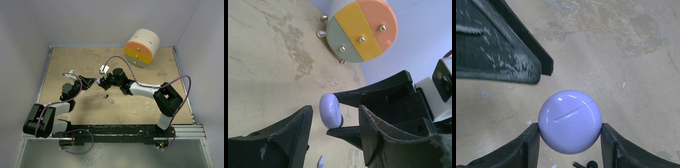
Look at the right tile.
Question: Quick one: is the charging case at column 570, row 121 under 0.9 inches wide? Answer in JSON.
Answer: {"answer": false}

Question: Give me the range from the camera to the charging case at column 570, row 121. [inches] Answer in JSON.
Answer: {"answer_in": 5.2}

